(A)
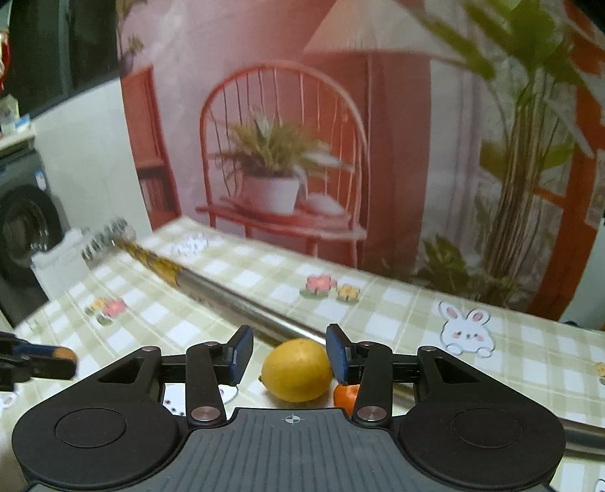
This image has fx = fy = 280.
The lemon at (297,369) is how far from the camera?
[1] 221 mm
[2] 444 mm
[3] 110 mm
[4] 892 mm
1
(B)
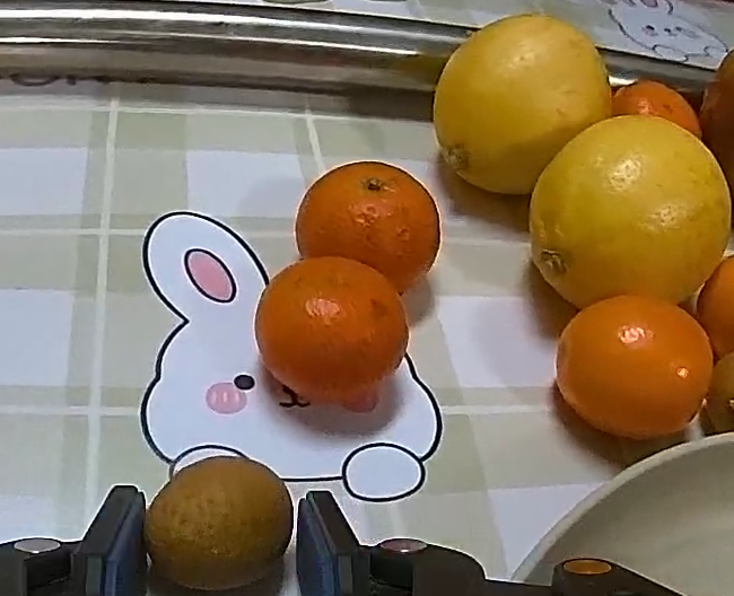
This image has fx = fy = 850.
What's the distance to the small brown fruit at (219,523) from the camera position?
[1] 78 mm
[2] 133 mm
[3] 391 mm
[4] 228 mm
2
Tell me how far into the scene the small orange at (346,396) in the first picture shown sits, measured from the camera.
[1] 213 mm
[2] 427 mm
1
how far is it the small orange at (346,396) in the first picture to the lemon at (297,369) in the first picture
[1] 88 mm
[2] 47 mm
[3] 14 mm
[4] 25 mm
2
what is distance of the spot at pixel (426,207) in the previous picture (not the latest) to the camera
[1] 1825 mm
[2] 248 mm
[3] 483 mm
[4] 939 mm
3
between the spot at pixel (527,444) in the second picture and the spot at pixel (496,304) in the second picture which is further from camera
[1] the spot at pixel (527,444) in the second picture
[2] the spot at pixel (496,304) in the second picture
2
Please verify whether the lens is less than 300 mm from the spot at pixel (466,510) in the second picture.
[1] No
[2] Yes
2
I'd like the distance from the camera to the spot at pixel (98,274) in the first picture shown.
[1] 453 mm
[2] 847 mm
1
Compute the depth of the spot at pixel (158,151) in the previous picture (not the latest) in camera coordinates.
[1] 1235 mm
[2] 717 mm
2
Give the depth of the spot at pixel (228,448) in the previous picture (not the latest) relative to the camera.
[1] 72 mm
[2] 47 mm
2
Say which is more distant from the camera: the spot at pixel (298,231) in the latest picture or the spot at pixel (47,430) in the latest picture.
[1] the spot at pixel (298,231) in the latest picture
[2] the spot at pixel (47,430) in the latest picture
1
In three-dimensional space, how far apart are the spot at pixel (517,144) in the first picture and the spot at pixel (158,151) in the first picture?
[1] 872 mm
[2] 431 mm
1
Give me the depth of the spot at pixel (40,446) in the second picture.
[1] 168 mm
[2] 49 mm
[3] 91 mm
1
